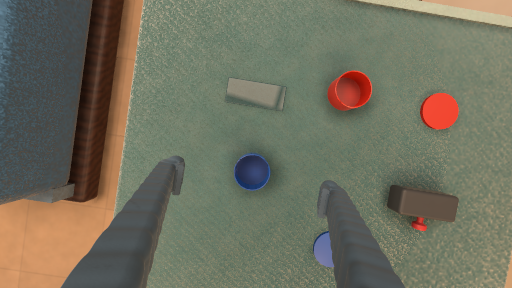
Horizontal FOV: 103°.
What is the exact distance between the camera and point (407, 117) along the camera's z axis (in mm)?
499

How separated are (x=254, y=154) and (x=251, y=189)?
0.253 feet

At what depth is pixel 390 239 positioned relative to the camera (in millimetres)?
509

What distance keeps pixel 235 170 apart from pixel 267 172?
0.080 meters

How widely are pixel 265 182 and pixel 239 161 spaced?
0.083 m

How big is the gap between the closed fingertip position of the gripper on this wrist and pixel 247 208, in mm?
228

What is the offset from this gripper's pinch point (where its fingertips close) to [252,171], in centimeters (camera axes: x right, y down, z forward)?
(-0.2, 0.8, 19.9)

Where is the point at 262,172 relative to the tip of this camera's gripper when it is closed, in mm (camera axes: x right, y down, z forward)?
(22, 11, 199)

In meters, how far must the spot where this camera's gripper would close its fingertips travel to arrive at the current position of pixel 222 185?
0.220

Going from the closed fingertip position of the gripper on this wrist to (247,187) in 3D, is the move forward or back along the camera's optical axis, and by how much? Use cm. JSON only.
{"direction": "forward", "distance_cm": 16.8}

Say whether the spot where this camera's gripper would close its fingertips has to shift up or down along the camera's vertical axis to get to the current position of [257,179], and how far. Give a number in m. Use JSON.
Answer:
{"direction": "down", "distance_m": 0.028}

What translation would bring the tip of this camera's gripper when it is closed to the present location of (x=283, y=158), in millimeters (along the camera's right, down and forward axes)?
(73, -23, 201)

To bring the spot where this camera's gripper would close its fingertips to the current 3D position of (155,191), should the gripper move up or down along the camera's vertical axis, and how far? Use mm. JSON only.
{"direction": "up", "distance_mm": 22}

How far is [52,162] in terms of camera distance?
0.968m

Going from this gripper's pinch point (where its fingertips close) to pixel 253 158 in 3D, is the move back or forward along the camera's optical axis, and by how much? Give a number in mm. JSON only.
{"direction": "forward", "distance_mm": 198}

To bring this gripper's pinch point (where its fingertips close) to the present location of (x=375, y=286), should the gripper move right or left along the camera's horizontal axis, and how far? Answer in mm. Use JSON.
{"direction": "right", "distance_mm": 56}

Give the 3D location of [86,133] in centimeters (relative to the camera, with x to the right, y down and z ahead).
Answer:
(-90.6, -5.6, 110.5)

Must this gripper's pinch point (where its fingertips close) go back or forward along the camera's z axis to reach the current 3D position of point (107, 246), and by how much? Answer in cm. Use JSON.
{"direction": "back", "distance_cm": 21.3}

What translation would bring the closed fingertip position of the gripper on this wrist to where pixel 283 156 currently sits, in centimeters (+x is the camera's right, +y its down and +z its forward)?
(7.3, -2.7, 20.1)

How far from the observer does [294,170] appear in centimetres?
50.0
